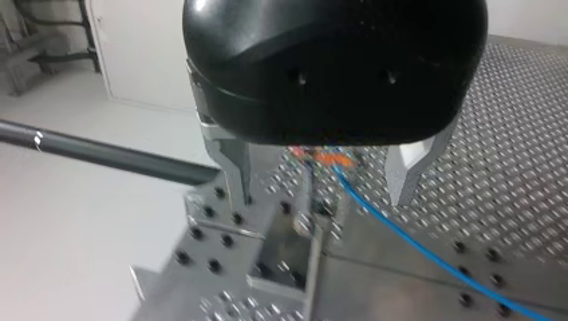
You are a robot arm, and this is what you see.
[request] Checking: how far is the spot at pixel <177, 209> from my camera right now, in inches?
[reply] about 55.6 inches
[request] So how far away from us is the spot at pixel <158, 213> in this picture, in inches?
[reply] about 54.9 inches
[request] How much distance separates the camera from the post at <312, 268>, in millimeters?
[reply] about 360 millimeters
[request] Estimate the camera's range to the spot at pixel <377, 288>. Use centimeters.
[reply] about 35.1 centimeters
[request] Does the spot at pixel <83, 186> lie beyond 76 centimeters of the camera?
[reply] yes
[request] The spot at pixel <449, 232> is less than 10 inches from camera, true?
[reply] no
